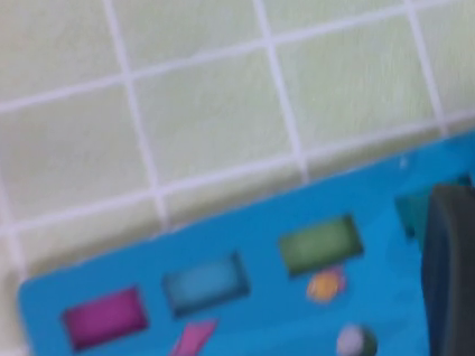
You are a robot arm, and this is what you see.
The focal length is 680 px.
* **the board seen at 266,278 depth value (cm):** 21.5
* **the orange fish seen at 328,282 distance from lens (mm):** 215
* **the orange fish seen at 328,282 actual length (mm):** 13
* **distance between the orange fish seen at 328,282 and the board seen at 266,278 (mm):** 20
